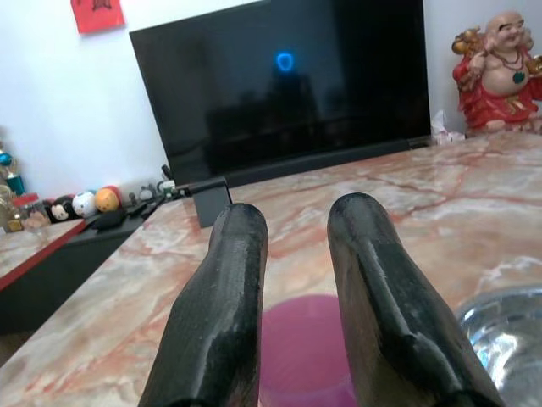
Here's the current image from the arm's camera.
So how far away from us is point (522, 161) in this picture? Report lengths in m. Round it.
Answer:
0.60
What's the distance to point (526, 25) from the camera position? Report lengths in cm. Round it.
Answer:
133
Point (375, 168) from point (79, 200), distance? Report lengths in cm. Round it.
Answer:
137
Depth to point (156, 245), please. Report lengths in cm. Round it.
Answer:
62
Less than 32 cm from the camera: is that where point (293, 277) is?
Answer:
no
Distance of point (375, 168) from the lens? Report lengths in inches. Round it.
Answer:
30
